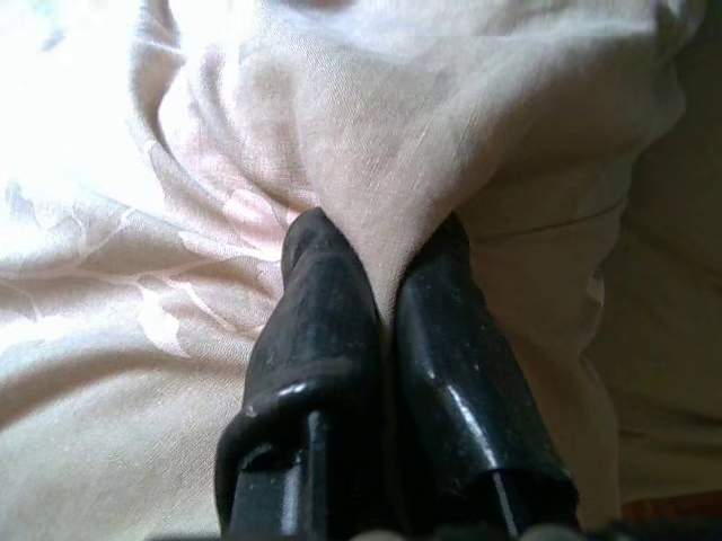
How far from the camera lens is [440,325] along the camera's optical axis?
0.06m

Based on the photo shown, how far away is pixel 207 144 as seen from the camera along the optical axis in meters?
0.11

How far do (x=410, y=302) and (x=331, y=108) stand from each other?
3.8 cm

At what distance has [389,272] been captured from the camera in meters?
0.06

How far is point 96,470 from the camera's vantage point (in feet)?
0.28

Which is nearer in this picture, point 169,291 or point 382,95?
point 382,95

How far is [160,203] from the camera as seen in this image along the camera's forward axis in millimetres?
108

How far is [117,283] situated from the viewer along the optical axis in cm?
10.4

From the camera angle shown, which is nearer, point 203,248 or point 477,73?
point 477,73

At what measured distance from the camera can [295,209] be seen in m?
0.10

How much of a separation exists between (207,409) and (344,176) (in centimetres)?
5.4

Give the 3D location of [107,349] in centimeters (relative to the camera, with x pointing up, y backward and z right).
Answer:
(-1.8, -9.5, -5.3)

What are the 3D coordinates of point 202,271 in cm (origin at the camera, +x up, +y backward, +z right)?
(-0.1, -10.3, -3.6)

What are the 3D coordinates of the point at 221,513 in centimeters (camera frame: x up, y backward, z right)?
(-3.5, -6.4, -1.9)

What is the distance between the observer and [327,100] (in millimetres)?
78

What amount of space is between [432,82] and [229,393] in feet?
0.23

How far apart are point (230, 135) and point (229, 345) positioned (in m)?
0.05

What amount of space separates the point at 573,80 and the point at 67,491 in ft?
0.38

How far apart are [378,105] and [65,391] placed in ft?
0.28

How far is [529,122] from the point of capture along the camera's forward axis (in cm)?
7.3
